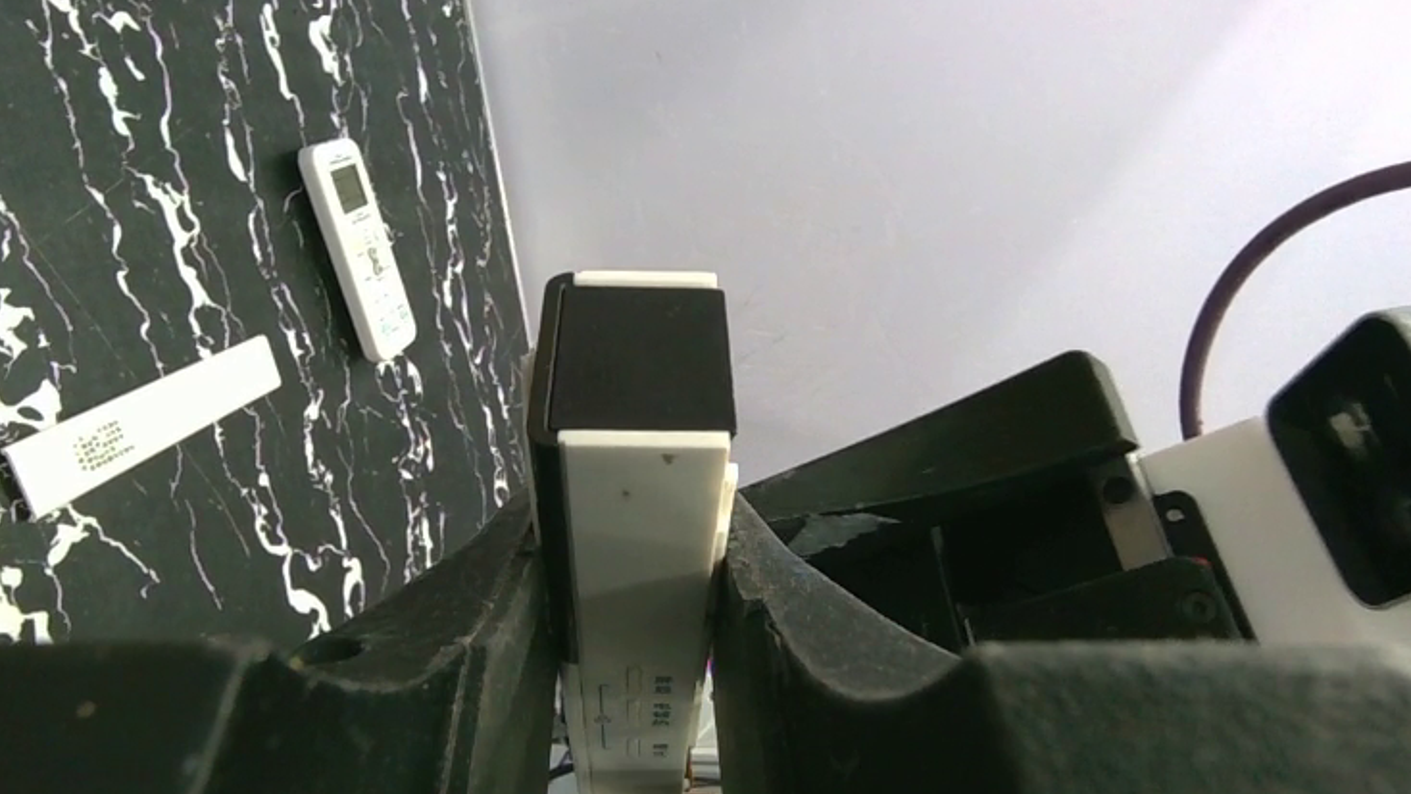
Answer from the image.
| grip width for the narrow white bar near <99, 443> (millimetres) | 28 |
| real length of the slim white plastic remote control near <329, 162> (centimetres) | 13.0 |
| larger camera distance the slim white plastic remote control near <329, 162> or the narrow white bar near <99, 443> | slim white plastic remote control |
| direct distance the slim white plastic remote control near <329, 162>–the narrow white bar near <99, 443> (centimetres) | 21.3 |
